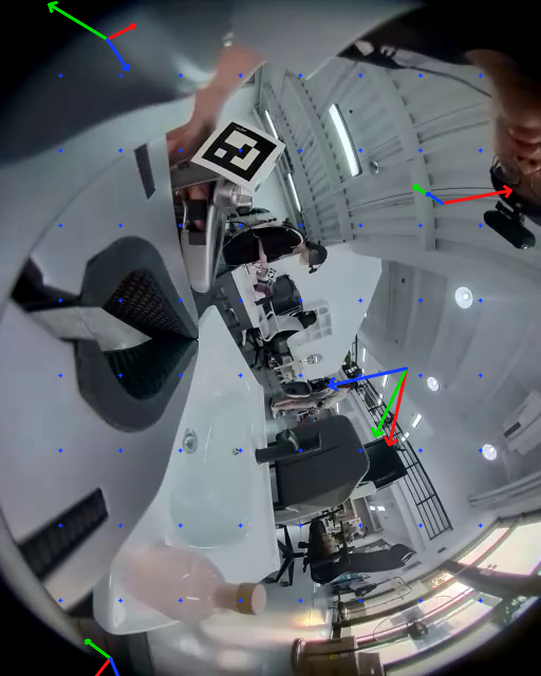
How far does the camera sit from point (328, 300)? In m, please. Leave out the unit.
3.88
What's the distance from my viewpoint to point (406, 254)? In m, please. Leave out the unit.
1.53
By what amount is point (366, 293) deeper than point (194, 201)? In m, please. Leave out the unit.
3.83
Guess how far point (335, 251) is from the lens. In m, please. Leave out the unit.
2.92
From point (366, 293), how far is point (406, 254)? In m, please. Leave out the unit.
2.55
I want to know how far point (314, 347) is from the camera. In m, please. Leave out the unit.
4.63
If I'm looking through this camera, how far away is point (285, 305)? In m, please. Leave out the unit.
2.59
